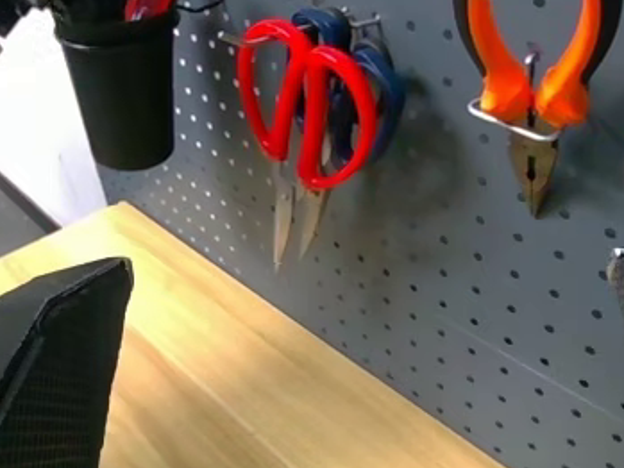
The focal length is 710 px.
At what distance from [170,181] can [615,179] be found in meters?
0.47

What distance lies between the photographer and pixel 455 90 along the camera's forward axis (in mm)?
347

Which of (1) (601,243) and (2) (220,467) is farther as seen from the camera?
(2) (220,467)

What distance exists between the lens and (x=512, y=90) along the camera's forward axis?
0.27 meters

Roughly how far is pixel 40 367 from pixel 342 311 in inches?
18.96

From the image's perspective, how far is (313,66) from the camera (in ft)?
1.10

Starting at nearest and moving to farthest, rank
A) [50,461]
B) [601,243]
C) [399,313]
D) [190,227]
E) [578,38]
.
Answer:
[50,461] < [578,38] < [601,243] < [399,313] < [190,227]

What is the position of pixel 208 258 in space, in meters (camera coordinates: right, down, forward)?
(-0.102, 0.024, 0.696)

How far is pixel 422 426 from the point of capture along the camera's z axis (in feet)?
1.66

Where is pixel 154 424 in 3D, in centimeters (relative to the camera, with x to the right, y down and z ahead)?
(-11.9, 14.5, 53.2)

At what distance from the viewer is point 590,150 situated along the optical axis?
30.3cm

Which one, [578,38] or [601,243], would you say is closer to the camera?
[578,38]

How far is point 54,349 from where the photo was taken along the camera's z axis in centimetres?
7.5

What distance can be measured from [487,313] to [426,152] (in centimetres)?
10.5

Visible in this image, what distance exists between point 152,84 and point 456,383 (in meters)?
0.28

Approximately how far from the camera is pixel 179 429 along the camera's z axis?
52.5cm

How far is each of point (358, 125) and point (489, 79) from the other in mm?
119

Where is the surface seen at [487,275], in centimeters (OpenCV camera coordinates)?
(10.0, 2.4, 40.0)

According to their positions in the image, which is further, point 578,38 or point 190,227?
point 190,227

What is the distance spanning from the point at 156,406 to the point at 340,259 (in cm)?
18.6

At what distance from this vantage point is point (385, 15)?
35.8 centimetres

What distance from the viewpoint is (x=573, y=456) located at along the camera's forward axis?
417 millimetres

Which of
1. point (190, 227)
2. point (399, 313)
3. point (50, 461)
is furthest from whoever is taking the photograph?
point (190, 227)
